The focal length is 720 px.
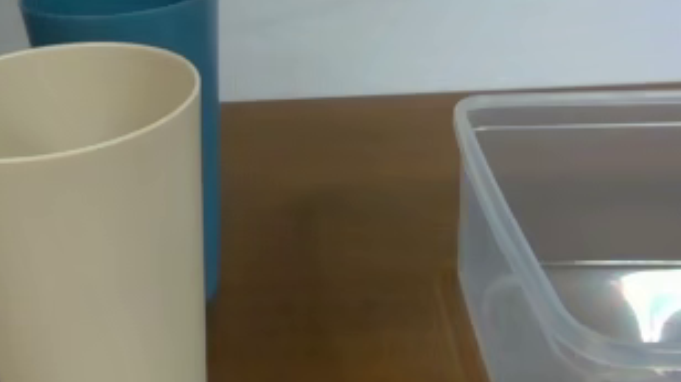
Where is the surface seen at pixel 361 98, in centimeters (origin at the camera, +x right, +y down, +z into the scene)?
(1.5, -8.0, 63.3)

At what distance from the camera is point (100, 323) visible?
0.203m

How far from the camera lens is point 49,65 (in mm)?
241

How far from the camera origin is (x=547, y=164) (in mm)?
384

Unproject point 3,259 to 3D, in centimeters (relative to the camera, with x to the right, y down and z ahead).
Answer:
(-9.1, 1.9, 18.3)

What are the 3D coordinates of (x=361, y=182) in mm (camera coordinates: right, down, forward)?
(12, -6, 503)

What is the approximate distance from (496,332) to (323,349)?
85 mm

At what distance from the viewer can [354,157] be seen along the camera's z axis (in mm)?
536

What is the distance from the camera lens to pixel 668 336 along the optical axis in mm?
372

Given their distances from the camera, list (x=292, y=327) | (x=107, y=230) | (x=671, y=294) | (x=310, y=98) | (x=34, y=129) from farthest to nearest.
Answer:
1. (x=310, y=98)
2. (x=671, y=294)
3. (x=292, y=327)
4. (x=34, y=129)
5. (x=107, y=230)

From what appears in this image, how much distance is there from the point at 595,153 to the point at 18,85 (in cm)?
27.9

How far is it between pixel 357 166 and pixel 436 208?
0.242 ft

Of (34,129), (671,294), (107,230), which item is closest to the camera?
(107,230)

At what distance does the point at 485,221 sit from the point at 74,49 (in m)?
0.176

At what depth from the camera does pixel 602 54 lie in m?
0.649

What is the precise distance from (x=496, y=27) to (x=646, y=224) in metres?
0.269

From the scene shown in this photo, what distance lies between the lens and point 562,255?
0.413 meters

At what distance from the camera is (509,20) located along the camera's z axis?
2.050ft

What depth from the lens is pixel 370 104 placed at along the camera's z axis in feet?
2.027

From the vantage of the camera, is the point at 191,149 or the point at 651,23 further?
the point at 651,23

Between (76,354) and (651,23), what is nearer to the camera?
(76,354)

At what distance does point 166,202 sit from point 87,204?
0.085ft
